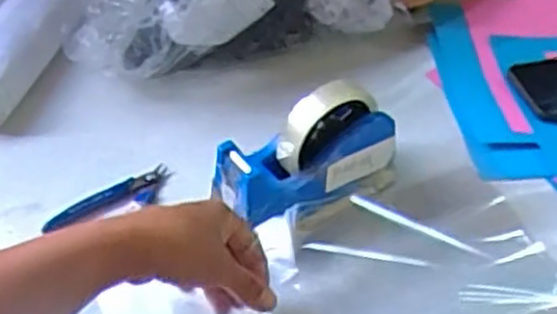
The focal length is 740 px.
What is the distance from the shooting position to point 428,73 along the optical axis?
78.7 cm

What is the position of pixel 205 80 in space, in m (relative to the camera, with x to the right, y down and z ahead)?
(-0.077, -0.080, 0.762)

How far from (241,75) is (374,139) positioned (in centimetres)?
20.1

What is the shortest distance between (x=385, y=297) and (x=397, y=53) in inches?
12.29

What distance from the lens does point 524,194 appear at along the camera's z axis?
677mm

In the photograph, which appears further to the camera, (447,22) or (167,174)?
(447,22)

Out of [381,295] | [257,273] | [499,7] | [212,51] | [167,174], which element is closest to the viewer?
[257,273]

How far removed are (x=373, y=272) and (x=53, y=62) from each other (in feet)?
1.261

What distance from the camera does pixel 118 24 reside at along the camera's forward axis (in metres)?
0.649

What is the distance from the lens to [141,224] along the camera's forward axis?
45.8cm

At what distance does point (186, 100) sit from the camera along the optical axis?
0.739 metres

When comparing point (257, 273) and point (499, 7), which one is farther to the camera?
point (499, 7)

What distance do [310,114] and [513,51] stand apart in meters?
0.317

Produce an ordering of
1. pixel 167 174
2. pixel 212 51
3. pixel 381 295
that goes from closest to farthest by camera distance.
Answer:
1. pixel 381 295
2. pixel 167 174
3. pixel 212 51

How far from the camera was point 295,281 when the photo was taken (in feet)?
1.890

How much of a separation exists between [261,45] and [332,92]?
7.62 inches

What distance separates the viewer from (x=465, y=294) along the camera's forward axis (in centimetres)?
58.6

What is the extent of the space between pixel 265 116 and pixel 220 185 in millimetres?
138

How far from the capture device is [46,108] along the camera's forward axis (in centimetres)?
71.2

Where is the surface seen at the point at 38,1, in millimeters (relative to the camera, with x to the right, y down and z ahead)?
(-253, -164, 754)

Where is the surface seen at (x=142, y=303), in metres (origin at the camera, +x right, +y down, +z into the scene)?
(-0.099, 0.105, 0.543)

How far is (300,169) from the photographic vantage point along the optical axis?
612 millimetres

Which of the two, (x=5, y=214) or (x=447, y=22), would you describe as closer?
(x=5, y=214)
